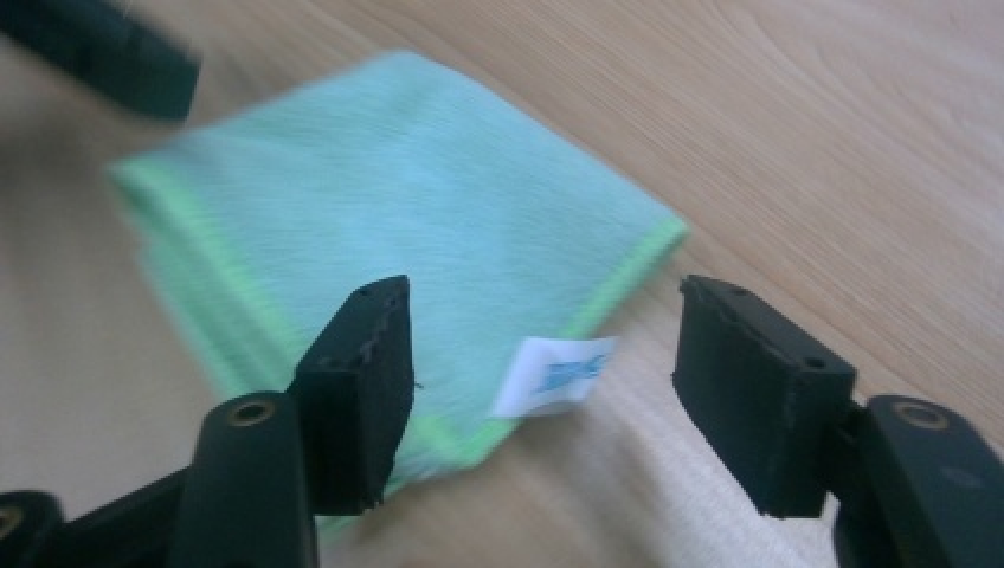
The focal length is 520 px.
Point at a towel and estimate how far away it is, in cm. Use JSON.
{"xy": [384, 176], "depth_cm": 18.4}
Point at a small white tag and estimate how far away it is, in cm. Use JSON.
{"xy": [555, 368], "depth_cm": 12.4}
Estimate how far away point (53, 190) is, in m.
0.20
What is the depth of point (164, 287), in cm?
17.5
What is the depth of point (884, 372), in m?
0.14
